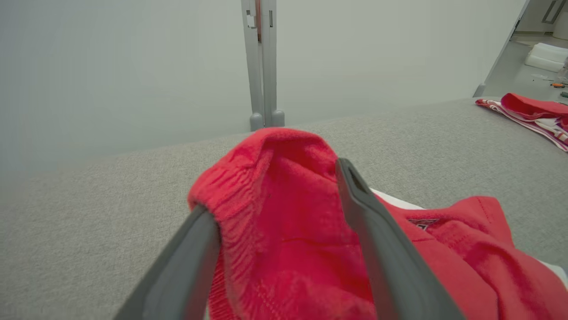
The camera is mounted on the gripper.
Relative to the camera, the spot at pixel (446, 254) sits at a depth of 13.1 centimetres.
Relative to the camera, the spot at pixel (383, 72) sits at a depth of 69.1 centimetres.
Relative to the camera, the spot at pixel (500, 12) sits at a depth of 69.5 centimetres.
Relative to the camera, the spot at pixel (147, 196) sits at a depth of 22.7 centimetres.
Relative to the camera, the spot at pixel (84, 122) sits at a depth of 49.9 centimetres.
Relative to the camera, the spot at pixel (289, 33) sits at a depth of 53.5 centimetres.
